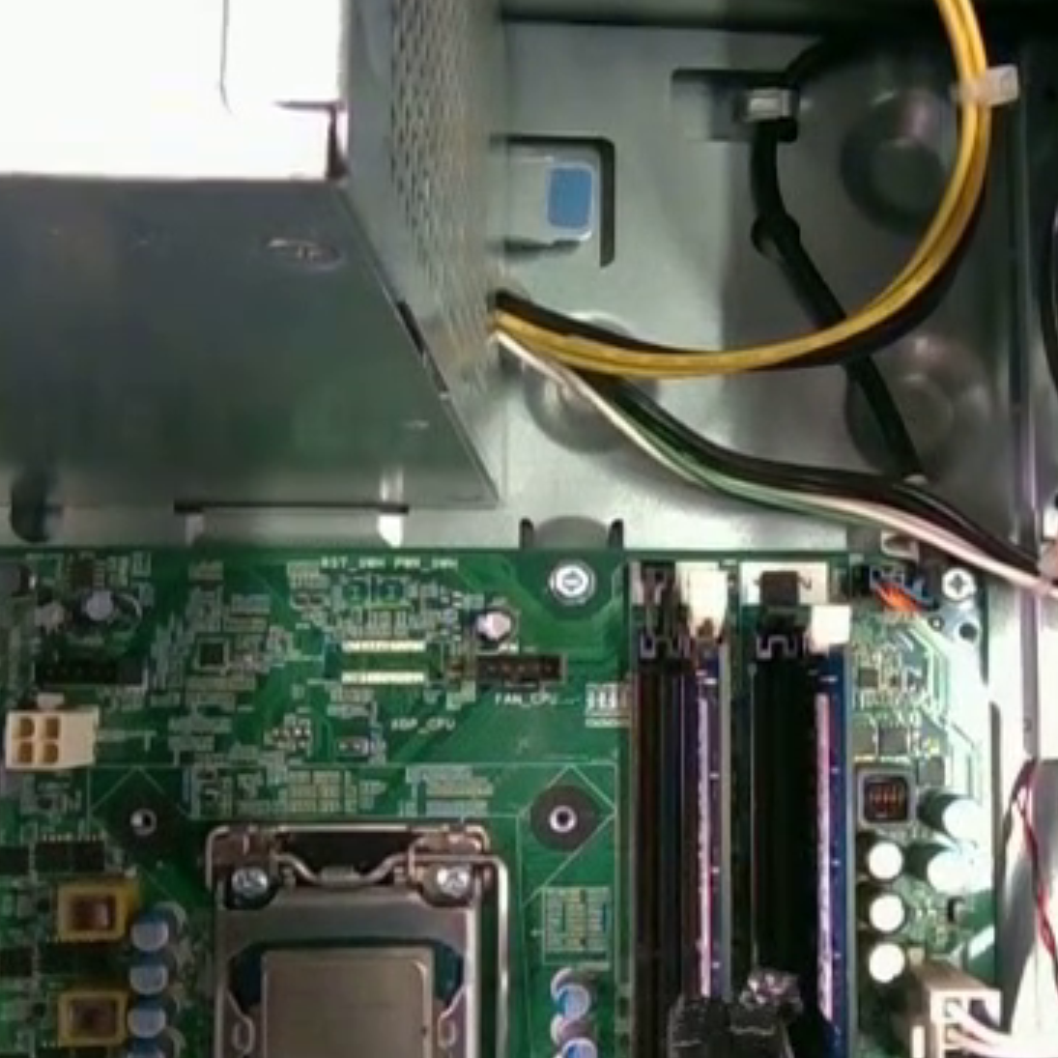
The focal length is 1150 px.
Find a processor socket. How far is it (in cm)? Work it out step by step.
Location: (349, 1033)
Edge pixels: (215, 1015), (502, 1009)
Size in the image = √((502 - 215)² + (1015 - 1009)²) = 287 px
True size ≈ 5.0 cm
Distance from the camera = focal length × true size / size in the image = 1150 × 5.0 / 287 = 20.0 cm
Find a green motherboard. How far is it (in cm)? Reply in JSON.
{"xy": [169, 697], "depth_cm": 20.8}
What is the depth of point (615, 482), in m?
0.23
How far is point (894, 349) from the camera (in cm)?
23.1
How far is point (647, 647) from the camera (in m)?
0.21
